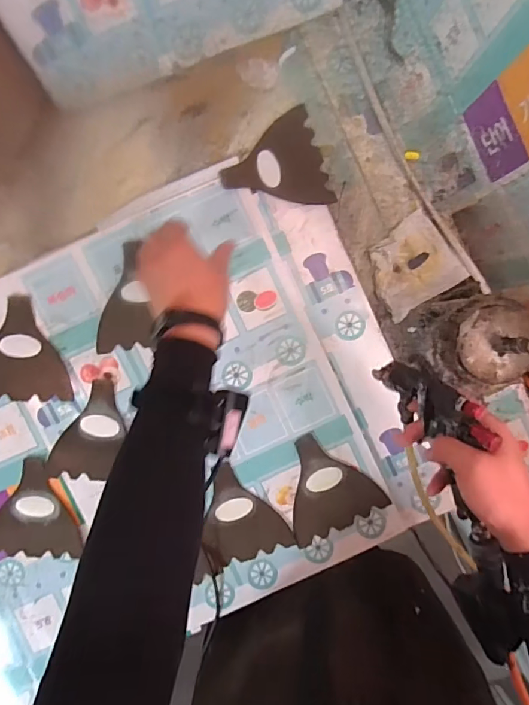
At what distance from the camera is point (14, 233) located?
55.8 centimetres

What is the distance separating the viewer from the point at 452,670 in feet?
1.533

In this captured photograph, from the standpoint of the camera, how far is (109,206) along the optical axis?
0.563 meters

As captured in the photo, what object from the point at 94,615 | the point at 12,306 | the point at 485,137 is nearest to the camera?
the point at 94,615

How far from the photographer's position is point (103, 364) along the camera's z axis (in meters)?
0.573

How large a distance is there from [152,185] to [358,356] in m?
0.348

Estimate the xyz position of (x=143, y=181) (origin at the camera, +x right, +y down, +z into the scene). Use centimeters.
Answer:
(-15.6, -22.0, 56.9)

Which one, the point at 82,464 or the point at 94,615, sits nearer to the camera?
the point at 94,615

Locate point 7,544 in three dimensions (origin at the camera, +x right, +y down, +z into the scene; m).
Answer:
(-0.341, 0.254, 0.587)

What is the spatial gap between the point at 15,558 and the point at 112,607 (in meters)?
0.366

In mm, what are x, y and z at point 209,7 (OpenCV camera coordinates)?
(-65, -407, 523)

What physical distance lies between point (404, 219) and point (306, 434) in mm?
310

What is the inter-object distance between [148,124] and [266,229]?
0.201m

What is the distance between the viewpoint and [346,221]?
58.1cm

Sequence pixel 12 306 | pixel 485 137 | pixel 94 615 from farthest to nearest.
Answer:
pixel 12 306 > pixel 485 137 > pixel 94 615

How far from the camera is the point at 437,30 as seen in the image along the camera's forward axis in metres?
0.473

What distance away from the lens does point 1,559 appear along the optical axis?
59.1 centimetres

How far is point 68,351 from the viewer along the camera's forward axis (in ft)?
1.869

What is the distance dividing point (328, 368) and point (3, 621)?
55.7cm

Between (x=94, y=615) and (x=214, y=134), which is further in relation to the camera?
(x=214, y=134)

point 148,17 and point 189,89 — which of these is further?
point 189,89

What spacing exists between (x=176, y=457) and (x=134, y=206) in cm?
34.8

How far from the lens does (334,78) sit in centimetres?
57.1
